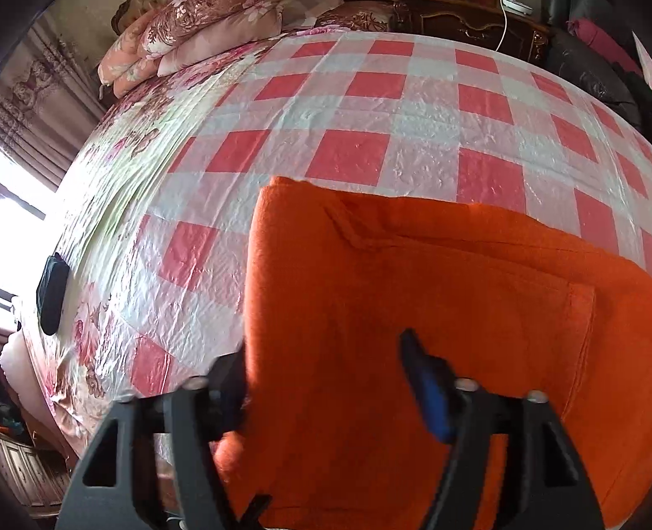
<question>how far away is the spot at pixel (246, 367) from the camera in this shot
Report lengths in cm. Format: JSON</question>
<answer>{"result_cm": 9.1}</answer>
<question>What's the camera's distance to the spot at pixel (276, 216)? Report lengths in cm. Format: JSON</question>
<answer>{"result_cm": 11.0}</answer>
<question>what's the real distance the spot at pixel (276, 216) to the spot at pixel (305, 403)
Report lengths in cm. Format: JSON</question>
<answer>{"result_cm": 9.0}</answer>
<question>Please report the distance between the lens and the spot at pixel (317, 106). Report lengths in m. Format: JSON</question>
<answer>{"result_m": 0.221}</answer>
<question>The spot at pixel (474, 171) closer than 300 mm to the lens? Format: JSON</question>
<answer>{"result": true}</answer>
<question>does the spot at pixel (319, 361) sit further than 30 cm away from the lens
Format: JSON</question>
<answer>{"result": false}</answer>
